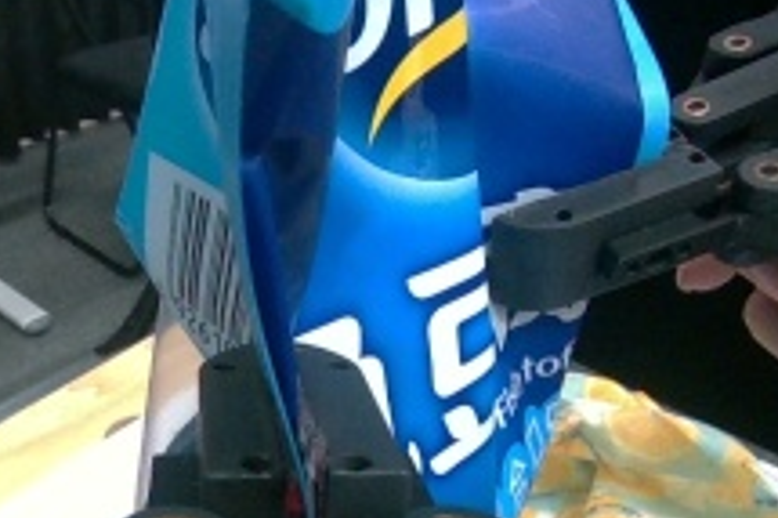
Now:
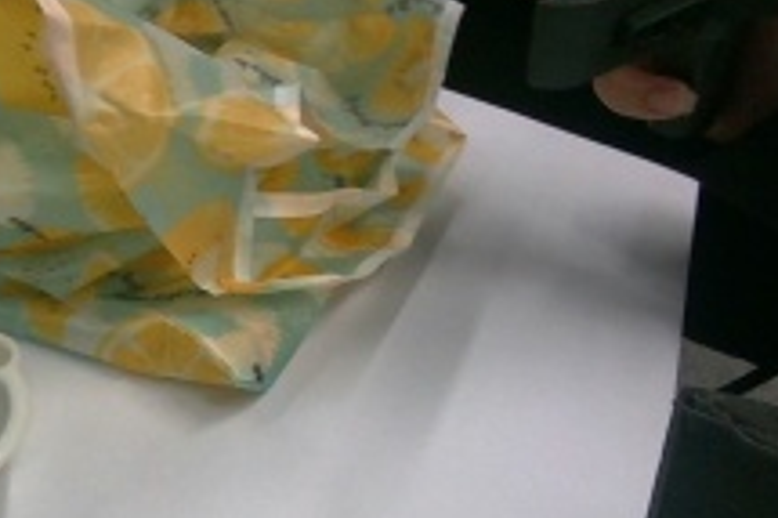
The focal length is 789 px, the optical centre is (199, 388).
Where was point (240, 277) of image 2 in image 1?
out of view
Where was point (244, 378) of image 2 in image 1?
out of view
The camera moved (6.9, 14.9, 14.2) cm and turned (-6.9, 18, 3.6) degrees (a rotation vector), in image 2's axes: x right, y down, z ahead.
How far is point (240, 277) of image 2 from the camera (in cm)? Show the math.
Same point in image 1: out of view, so can't triangulate
Estimated depth ≈ 24.6 cm
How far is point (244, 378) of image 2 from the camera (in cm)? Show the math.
Same point in image 1: out of view, so can't triangulate
Estimated depth ≈ 23.0 cm
